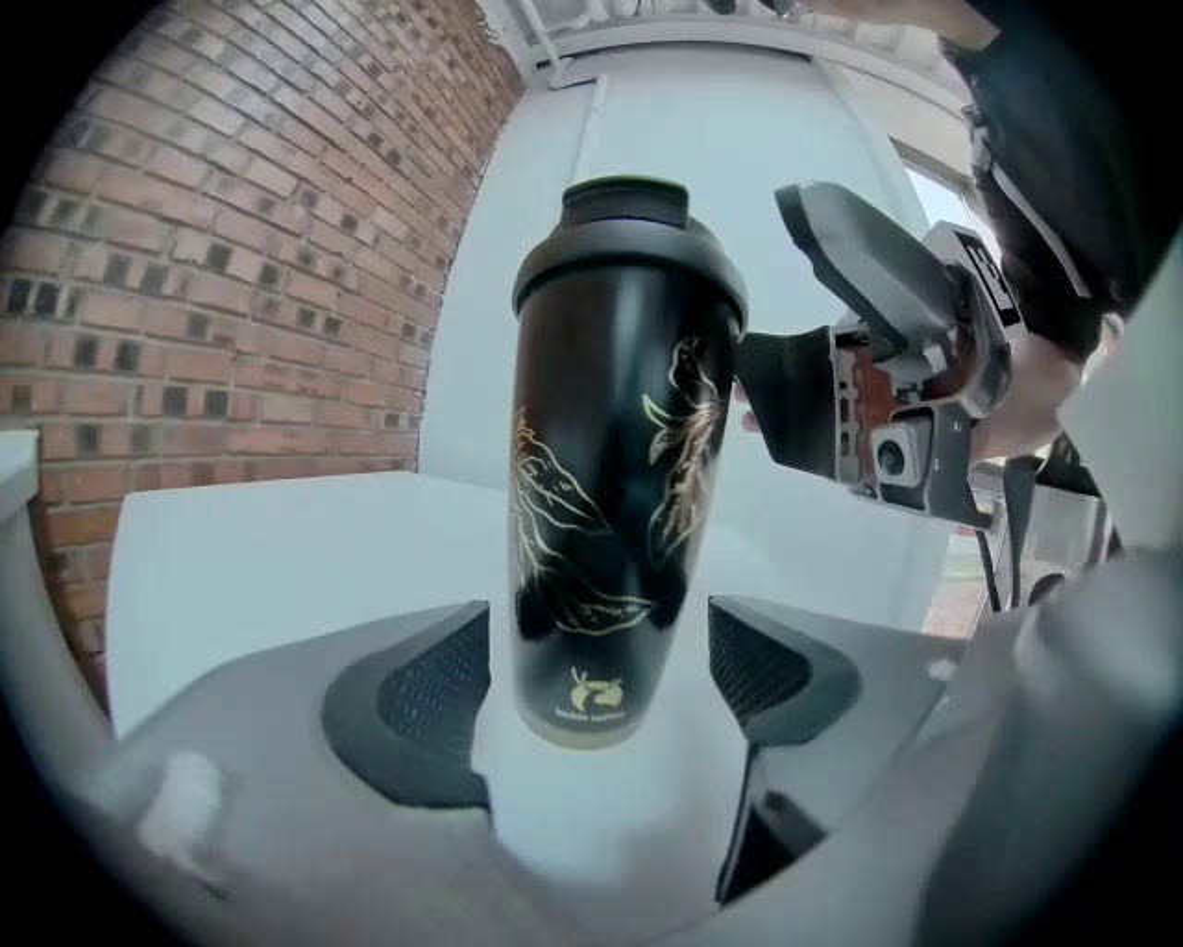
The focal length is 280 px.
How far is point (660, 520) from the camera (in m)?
0.078
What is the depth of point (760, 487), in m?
0.512
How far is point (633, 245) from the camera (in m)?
0.064
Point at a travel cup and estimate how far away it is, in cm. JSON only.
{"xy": [620, 479], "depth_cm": 7.4}
